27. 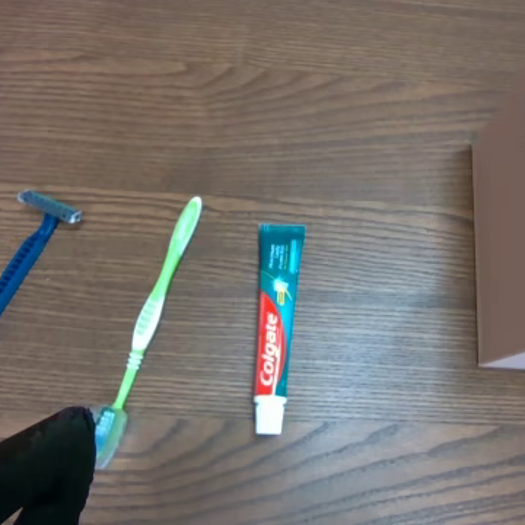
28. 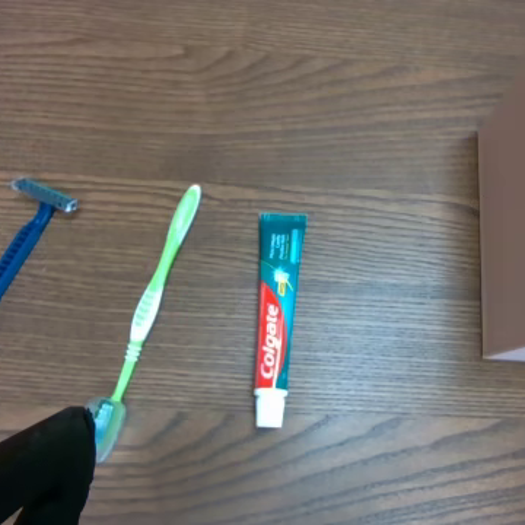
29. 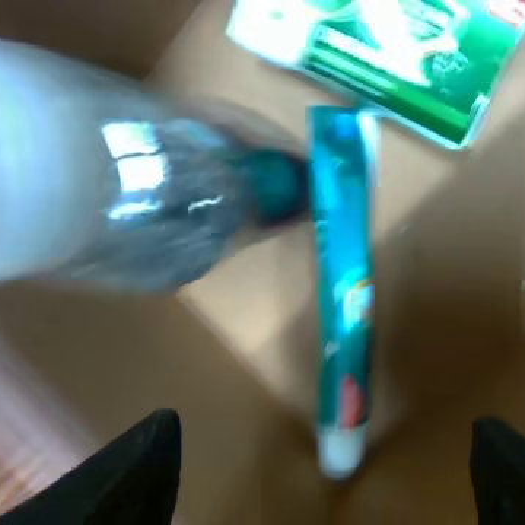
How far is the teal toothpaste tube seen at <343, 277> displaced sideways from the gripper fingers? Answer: 0.6 cm to the right
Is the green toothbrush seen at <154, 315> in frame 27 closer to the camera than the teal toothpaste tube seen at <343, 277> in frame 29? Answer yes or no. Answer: No
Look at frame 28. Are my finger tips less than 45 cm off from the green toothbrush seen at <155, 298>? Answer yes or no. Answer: Yes
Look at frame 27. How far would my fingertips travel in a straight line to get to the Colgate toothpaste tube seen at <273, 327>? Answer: Around 22.1 cm
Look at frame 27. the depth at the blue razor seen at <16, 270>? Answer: Around 32.0 cm
